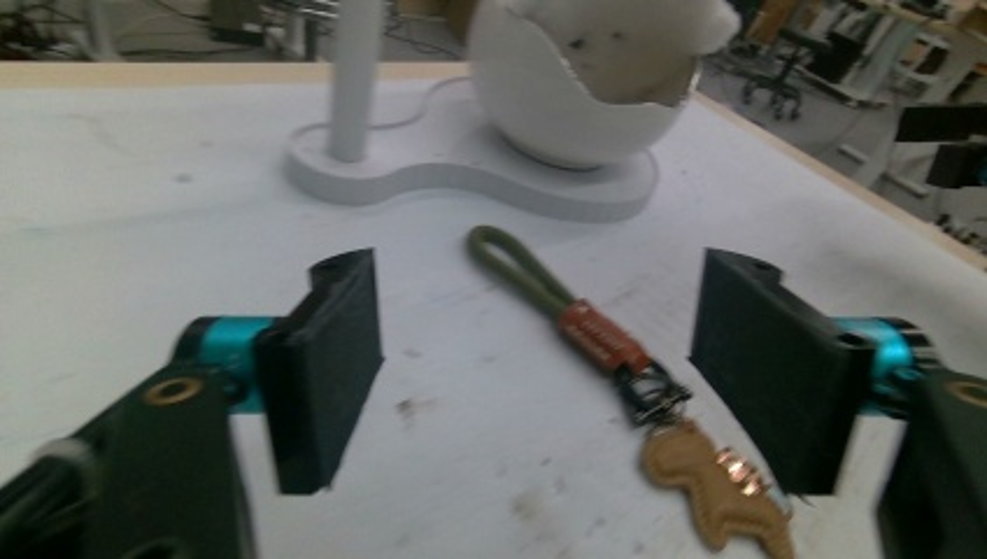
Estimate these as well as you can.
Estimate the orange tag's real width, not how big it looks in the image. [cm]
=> 1.9
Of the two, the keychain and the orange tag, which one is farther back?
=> orange tag
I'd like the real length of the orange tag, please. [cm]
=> 4.0
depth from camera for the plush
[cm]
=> 27.8
